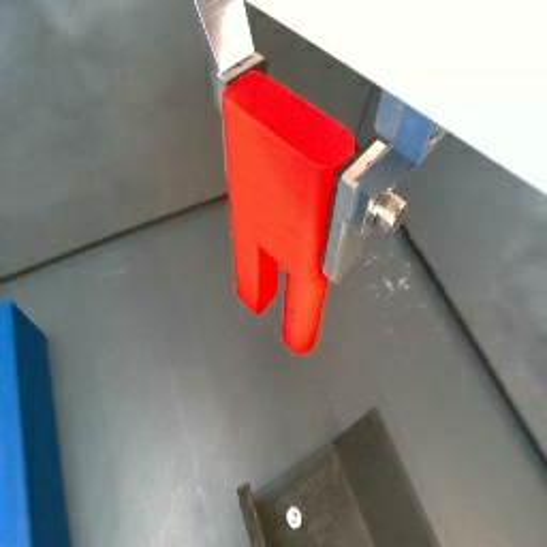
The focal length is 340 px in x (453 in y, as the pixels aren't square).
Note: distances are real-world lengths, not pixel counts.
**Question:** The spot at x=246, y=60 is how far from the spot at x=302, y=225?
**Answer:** around 0.057 m

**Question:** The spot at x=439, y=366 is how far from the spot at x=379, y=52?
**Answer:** around 0.268 m

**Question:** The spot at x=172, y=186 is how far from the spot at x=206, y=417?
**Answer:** around 0.169 m

